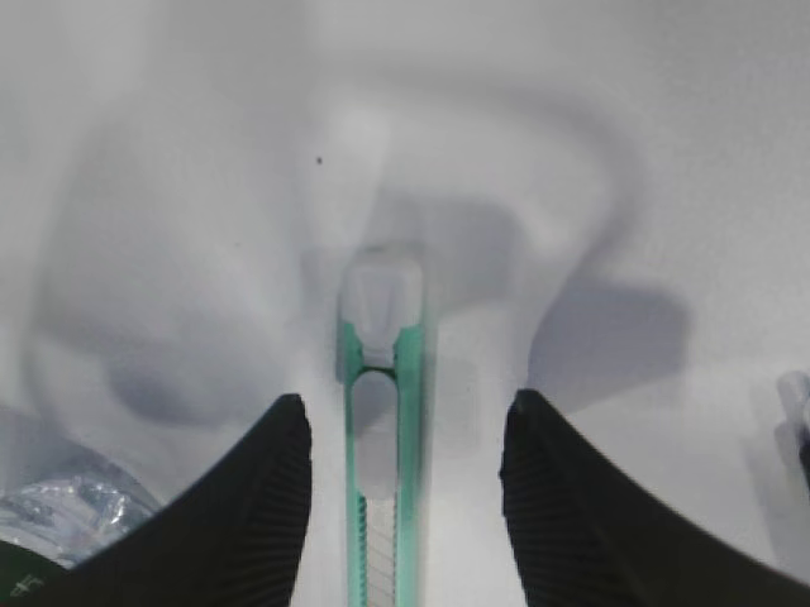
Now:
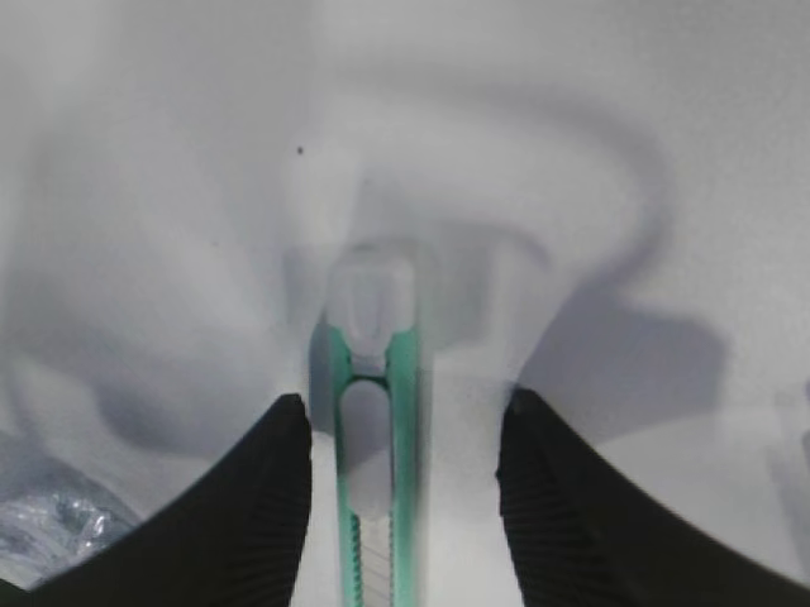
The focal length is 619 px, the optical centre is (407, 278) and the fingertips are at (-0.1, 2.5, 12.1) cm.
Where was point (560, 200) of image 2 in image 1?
[554, 197]
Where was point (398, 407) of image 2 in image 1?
[405, 397]
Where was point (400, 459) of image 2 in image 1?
[405, 445]
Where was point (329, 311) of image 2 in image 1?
[343, 307]
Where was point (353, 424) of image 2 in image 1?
[362, 411]
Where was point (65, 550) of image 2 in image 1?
[88, 527]
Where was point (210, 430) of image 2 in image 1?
[227, 412]
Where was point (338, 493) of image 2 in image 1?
[346, 476]
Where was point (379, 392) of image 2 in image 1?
[387, 382]
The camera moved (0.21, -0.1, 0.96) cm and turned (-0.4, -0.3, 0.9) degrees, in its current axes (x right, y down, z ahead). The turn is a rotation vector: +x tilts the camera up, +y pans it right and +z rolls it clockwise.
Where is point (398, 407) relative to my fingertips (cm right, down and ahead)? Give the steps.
Same point in image 1: (405, 397)
Lens distortion: small
Corrected for the turn = (405, 397) rotated by (0.4, 0.3, -0.9) degrees = (410, 393)
Shift in y = 393 − 407 = -14 px
Pixels from centre = 393 − 278 = 115 px
Depth = (focal length × move down − pixels from centre × move ahead) ÷ shift = (619 × (-0.1) − 115 × 0.96) ÷ (-14) = (-61.9 − 110.4) ÷ (-14) = -172.3 ÷ (-14) = 12.3 cm
Right of the camera = (x − centre x) × depth ÷ focal length = (398 − 407) × 12.3 ÷ 619 = -0.2 cm
Down from the camera = (y − centre y) × depth ÷ focal length = (407 − 278) × 12.3 ÷ 619 = 2.6 cm
Offset = (right, down, depth) − fingertips = (-0.2, 2.6, 12.3) − (-0.1, 2.5, 12.1) = (-0.1, 0.1, 0.2) cm
Between the fingers? yes
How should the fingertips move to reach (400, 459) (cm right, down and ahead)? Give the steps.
Same point in image 1: (405, 445)
Lens distortion: small
Corrected for the turn = (405, 445) rotated by (0.4, 0.3, -0.9) degrees = (411, 440)
Shift in y = 440 − 459 = -19 px
Pixels from centre = 440 − 278 = 162 px
Depth = (focal length × move down − pixels from centre × move ahead) ÷ shift = (619 × (-0.1) − 162 × 0.96) ÷ (-19) = (-61.9 − 155.52) ÷ (-19) = -217.42 ÷ (-19) = 11.4 cm
Right of the camera = (x − centre x) × depth ÷ focal length = (400 − 407) × 11.4 ÷ 619 = -0.1 cm
Down from the camera = (y − centre y) × depth ÷ focal length = (459 − 278) × 11.4 ÷ 619 = 3.3 cm
Offset = (right, down, depth) − fingertips = (-0.1, 3.3, 11.4) − (-0.1, 2.5, 12.1) = (0.0, 0.8, -0.7) cm
Between the fingers? yes
